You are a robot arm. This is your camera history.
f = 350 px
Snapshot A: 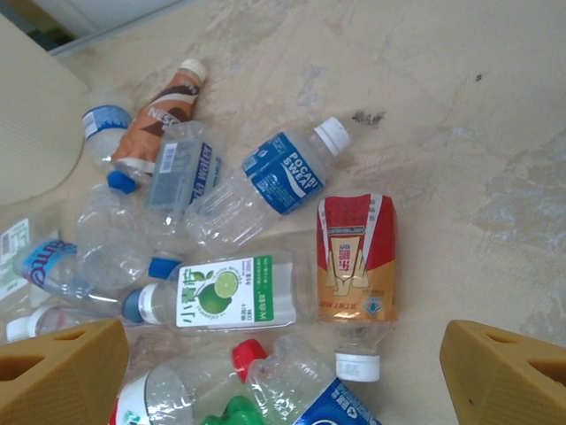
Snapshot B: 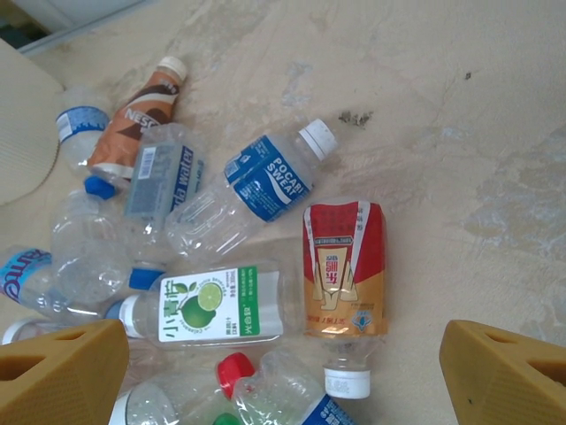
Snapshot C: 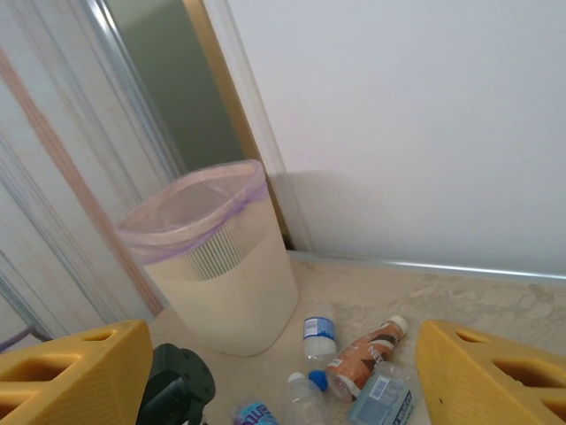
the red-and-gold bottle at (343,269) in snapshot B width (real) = 53 millimeters
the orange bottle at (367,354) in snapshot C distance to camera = 513 millimeters
